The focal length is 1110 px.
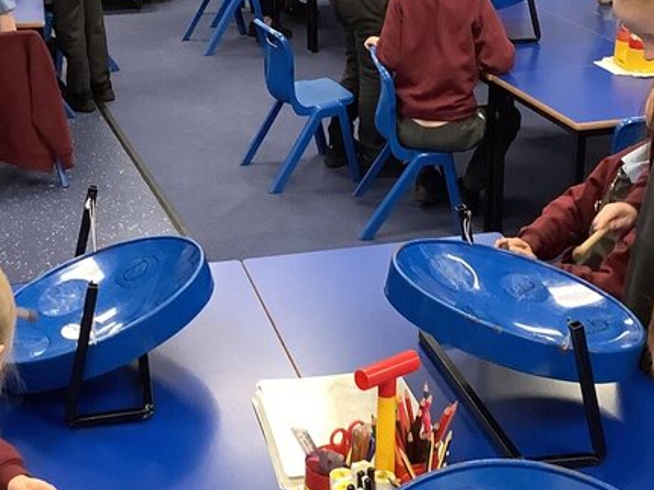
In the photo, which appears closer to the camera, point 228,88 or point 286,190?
point 286,190

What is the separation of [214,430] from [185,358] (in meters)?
0.22

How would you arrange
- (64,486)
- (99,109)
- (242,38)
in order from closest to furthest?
(64,486)
(99,109)
(242,38)

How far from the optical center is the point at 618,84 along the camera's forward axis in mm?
3648

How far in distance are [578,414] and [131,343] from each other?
698 millimetres

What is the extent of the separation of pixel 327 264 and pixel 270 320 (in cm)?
25

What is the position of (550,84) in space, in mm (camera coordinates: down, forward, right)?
(-528, 3657, 733)

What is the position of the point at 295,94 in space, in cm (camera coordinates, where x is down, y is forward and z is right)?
(-60, 447, -13)

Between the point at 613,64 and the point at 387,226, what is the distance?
3.33 feet

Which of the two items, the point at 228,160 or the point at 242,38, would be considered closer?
the point at 228,160

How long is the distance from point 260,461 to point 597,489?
50 centimetres

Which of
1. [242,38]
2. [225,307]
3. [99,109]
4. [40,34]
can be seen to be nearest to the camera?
[225,307]

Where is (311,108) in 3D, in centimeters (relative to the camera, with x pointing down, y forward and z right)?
(-54, 441, -6)

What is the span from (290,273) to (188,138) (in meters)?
3.05

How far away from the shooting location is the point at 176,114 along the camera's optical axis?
5.49 metres

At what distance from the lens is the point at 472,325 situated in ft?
5.16

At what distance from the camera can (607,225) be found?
210 centimetres

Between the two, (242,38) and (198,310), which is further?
(242,38)

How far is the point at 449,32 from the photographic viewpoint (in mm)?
3844

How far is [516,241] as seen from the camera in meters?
2.17

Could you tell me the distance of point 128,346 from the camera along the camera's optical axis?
168 cm

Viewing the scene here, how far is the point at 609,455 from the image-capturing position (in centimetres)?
164

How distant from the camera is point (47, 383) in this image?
1739 millimetres
